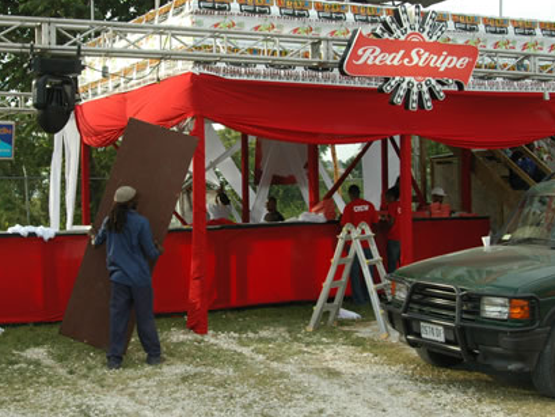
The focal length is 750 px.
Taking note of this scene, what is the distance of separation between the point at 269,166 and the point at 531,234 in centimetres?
837

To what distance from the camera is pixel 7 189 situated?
21499mm

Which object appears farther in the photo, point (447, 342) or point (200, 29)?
point (200, 29)

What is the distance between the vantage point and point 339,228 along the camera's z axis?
11428 millimetres

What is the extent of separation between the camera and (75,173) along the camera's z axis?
45.3 ft

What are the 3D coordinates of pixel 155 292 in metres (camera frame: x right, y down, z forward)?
(-1.65, 1.14, 10.12)

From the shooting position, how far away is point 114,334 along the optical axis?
7.53 meters

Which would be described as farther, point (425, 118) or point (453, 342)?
point (425, 118)

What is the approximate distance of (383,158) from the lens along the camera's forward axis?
15274mm

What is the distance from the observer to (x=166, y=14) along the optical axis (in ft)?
35.0

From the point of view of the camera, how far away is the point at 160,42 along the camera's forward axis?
9.47 meters

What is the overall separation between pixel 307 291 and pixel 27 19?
555 centimetres

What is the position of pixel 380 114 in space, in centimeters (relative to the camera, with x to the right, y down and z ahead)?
(145, -132, 1067)

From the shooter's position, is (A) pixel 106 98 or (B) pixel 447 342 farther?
(A) pixel 106 98

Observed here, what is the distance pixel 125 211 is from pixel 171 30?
2.88 m

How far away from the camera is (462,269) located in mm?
7010

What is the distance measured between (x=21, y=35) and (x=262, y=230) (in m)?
8.90

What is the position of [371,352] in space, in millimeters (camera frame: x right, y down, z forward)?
(1022, 1576, 8403)

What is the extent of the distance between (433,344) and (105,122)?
7.28 m

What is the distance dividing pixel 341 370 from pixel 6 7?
1616 cm

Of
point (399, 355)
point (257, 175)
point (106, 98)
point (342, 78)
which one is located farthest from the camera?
point (257, 175)

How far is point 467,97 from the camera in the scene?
11474 mm

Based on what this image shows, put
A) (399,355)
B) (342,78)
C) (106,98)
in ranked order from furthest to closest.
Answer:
(106,98)
(342,78)
(399,355)
